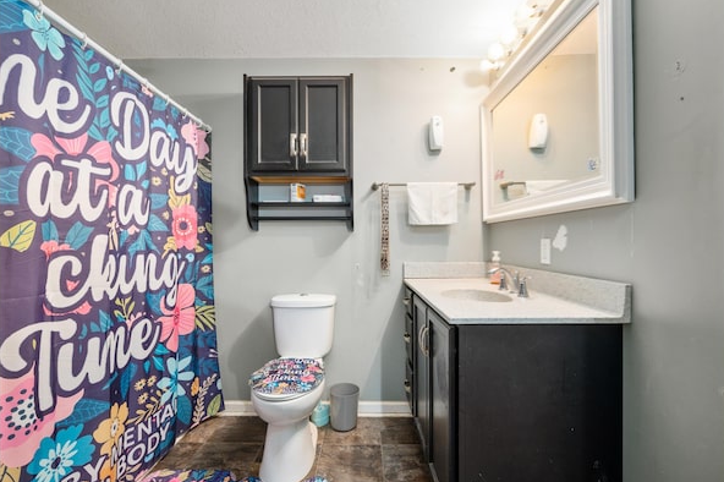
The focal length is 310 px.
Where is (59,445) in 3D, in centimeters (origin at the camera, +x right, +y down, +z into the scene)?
(-100, 68, 101)

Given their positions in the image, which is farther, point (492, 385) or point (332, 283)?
point (332, 283)

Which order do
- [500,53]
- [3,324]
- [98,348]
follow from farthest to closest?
[500,53], [98,348], [3,324]

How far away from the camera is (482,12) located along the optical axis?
1.59 meters

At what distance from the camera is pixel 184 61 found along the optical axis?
6.46 feet

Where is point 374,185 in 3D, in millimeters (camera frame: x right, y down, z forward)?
(82, -354, 1929)

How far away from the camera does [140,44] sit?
1.83 m

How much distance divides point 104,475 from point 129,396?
0.86 ft

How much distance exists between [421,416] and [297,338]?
0.77 metres

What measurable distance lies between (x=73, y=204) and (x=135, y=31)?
1309 millimetres

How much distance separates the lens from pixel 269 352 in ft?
6.47

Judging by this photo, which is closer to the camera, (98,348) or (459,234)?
(98,348)

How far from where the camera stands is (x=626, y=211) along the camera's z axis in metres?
0.97

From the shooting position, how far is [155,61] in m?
1.97

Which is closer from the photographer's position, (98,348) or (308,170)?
(98,348)

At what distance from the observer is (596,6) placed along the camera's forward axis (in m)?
1.01

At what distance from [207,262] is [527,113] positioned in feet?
6.38

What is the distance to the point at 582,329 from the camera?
0.96 m

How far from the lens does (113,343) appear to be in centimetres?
120

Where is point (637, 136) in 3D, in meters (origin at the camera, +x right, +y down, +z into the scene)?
(0.84, -0.32, 0.93)

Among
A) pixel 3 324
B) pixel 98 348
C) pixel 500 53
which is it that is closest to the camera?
pixel 3 324

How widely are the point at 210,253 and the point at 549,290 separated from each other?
6.09 feet

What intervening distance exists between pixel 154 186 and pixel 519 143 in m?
1.79
